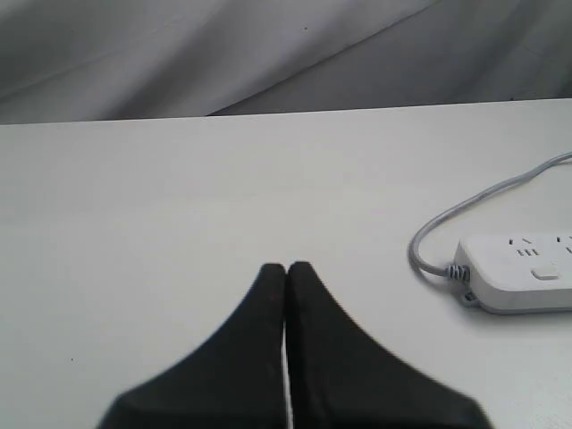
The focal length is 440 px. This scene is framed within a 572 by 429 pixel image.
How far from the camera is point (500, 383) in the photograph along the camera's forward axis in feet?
0.968

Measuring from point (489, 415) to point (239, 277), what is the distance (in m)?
0.209

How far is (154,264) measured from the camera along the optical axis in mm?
399

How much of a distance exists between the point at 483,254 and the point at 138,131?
0.492 meters

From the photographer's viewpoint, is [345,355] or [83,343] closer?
[345,355]

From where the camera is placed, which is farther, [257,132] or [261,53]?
[261,53]

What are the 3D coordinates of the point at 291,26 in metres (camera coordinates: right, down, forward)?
(0.015, -0.335, 0.880)

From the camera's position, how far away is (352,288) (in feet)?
1.214

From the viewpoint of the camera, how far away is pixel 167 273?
0.390 metres

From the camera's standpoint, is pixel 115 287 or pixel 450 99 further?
pixel 450 99

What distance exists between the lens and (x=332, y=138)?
617 mm

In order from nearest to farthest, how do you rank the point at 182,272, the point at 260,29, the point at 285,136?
the point at 182,272 → the point at 285,136 → the point at 260,29

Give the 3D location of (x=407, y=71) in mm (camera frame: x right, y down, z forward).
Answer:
(273, -275, 984)

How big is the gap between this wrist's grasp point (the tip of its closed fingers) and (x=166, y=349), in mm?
236

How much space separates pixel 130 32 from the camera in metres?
0.832

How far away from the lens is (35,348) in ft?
1.072

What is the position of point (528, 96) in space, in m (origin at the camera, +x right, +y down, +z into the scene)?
(0.589, -0.236, 1.073)

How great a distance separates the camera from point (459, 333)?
0.330 metres

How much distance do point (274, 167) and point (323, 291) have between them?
17.94 inches

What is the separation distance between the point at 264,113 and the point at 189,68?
0.186 metres

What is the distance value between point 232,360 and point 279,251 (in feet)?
1.123

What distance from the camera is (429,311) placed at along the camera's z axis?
348 millimetres

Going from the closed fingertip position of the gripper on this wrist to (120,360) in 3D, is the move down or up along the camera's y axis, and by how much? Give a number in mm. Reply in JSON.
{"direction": "down", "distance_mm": 86}

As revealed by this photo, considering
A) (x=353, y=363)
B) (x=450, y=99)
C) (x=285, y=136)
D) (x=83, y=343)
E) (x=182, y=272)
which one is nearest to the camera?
(x=353, y=363)

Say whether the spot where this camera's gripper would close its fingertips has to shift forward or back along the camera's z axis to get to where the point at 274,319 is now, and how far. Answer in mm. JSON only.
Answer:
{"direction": "back", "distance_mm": 33}

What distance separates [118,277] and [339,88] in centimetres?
71.4

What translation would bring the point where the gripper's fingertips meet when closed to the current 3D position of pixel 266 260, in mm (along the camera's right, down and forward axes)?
(-18, 28, 281)
